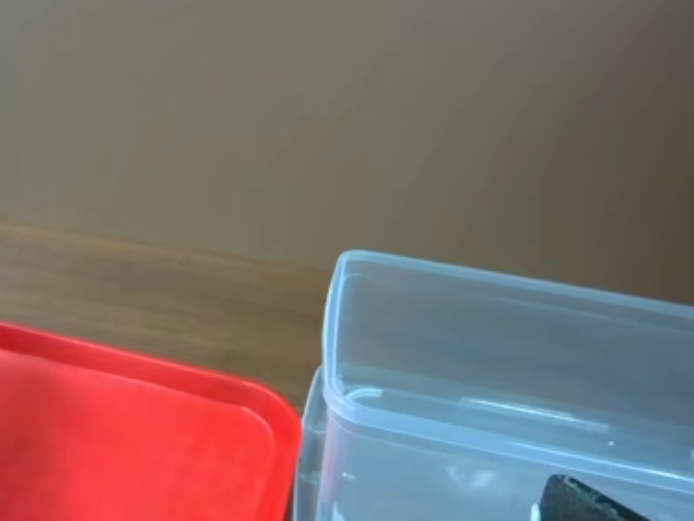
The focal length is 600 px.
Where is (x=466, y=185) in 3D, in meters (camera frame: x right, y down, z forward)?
(0.106, -0.069, 0.582)

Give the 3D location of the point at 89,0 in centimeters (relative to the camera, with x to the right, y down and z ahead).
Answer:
(-23.0, -23.3, 51.2)

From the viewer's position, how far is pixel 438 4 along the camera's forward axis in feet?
1.693

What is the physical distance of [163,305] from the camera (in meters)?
0.503

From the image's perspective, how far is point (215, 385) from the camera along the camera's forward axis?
396 mm

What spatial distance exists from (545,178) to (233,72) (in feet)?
0.978

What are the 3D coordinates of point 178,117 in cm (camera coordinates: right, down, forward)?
(-16.1, -13.6, 55.7)

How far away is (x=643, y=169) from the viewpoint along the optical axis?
0.574 metres

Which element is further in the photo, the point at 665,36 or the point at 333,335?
the point at 665,36

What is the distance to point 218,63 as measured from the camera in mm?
536

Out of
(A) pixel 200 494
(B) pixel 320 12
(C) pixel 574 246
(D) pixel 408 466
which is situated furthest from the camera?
(C) pixel 574 246

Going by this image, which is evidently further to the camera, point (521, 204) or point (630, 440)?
point (521, 204)

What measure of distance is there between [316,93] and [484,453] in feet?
1.254

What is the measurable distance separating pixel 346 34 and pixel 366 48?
0.022 meters

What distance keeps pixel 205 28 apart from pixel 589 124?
13.54 inches

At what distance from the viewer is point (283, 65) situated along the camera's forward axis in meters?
0.537

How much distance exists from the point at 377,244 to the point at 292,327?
0.478 ft

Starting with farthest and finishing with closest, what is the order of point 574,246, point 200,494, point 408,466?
1. point 574,246
2. point 200,494
3. point 408,466

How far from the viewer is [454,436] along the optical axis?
25.2 cm

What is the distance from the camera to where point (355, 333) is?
0.427 meters

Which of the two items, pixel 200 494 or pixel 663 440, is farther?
pixel 663 440

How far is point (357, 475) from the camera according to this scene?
27.1 cm

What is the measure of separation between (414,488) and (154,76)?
43.7cm
